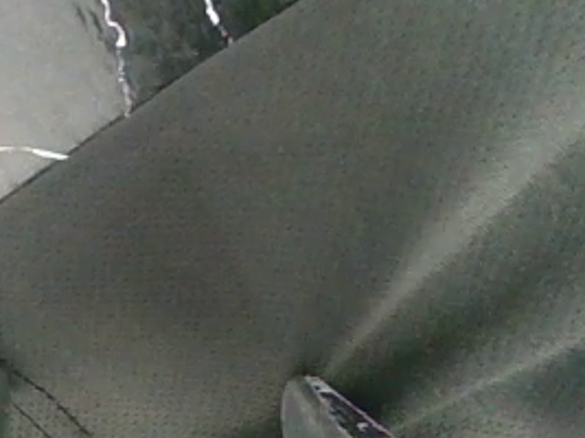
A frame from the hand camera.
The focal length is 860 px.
1. Depth reading at pixel 542,373? Roughly is fine.
14 cm
2. the camera and pixel 316,259 more than 26 cm apart? Return a boolean.
false
3. What is the distance between pixel 66,277 and pixel 542,373, measured point to point? Roughly is fine.
8 cm
4. Which is farther from the spot the photo was taken from, pixel 66,277 or pixel 496,12?
pixel 66,277
